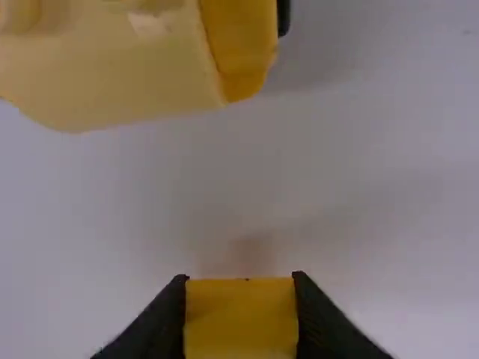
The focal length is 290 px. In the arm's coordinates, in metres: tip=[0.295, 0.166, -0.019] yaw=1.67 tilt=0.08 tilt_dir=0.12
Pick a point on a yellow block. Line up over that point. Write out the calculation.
Yellow block: at (241, 329)
Going straight down, the gripper lands at: (242, 290)
Offset right in the picture ≈ 0.000 m
Offset up in the picture ≈ 0.005 m (measured parallel to the ground, though from here the point appears below the landing spot)
Picture right, in the arm's axes = (cos(yaw), sin(yaw)) = (cos(1.67), sin(1.67)) = (-0.099, 0.995)
Picture up, in the arm's axes = (-sin(yaw), cos(yaw)) = (-0.995, -0.099)
Move = offset right × picture right + offset up × picture up = 0.000 × (-0.099, 0.995) + 0.005 × (-0.995, -0.099) = (-0.005, 0.000) m
Goal = tip + move = (0.295, 0.166) + (-0.005, 0.000) = (0.290, 0.166) m
Distance to move = √((-0.005)² + 0.000²) = 0.005 m
Lined up already (within 0.02 m)? 0.005 < 0.02, so yes
